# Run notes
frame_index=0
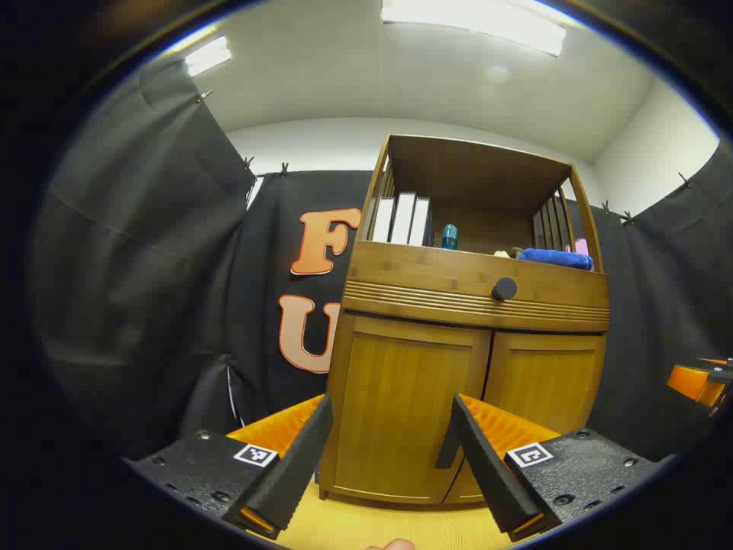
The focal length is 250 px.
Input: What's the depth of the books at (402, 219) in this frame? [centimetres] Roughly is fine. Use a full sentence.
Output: The distance between the lens and the books at (402, 219) is 56 cm.
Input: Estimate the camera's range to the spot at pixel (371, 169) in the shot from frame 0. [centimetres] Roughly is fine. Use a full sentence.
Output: Along the camera's viewing axis, the spot at pixel (371, 169) in the shot from frame 0 is 116 cm out.
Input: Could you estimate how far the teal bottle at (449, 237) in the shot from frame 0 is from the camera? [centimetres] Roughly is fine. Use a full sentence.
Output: The teal bottle at (449, 237) in the shot from frame 0 lies at roughly 71 cm from the camera.
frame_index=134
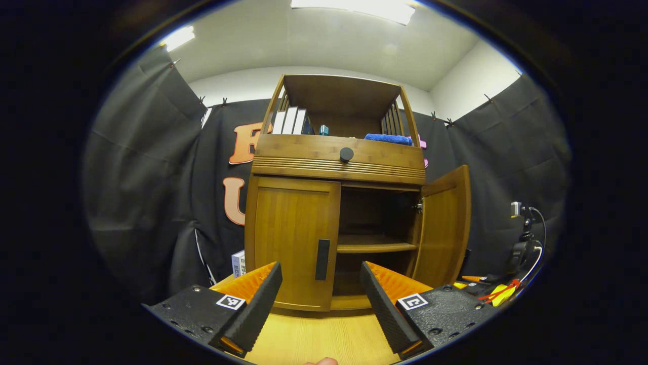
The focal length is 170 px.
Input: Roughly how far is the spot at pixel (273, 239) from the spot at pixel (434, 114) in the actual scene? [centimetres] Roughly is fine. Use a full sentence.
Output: distance from the spot at pixel (273, 239) to the spot at pixel (434, 114) is roughly 142 cm
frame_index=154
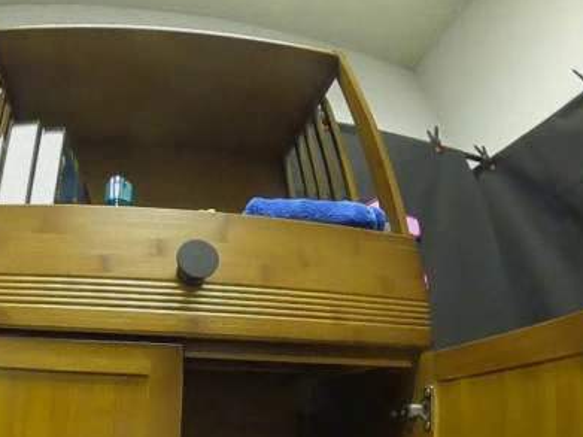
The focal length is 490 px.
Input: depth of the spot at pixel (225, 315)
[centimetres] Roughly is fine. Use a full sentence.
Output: Relative to the camera, the spot at pixel (225, 315) sits at a depth of 45 cm.
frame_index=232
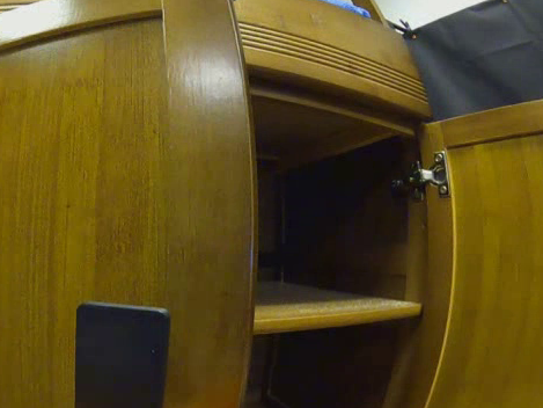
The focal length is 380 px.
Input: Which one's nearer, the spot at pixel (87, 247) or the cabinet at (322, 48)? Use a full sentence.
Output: For the spot at pixel (87, 247) versus the cabinet at (322, 48), closer to the camera is the spot at pixel (87, 247).
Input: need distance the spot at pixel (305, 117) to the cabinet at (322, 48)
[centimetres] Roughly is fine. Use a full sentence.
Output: The segment joining the spot at pixel (305, 117) and the cabinet at (322, 48) has a length of 9 cm.
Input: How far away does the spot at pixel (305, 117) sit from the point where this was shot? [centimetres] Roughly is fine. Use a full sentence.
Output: The depth at the spot at pixel (305, 117) is 39 cm.
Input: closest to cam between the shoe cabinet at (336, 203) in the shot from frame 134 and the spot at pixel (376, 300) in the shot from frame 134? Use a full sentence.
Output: Looking at the shoe cabinet at (336, 203) in the shot from frame 134 and the spot at pixel (376, 300) in the shot from frame 134, what sits nearer the lens is the spot at pixel (376, 300) in the shot from frame 134.
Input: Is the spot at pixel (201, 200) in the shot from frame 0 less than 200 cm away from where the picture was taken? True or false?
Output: True.
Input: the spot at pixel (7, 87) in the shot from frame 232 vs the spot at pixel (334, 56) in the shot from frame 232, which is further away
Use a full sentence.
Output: Seen from the camera, of the spot at pixel (7, 87) in the shot from frame 232 and the spot at pixel (334, 56) in the shot from frame 232 the further one is the spot at pixel (334, 56) in the shot from frame 232.
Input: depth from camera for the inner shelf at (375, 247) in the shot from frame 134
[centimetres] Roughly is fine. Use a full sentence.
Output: The range from the camera to the inner shelf at (375, 247) in the shot from frame 134 is 47 cm.
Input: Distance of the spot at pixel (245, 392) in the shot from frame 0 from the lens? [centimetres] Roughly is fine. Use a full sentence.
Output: Measured from the camera, the spot at pixel (245, 392) in the shot from frame 0 is 87 cm away.
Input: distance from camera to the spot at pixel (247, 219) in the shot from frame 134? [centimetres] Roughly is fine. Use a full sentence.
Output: The camera is separated from the spot at pixel (247, 219) in the shot from frame 134 by 42 cm.
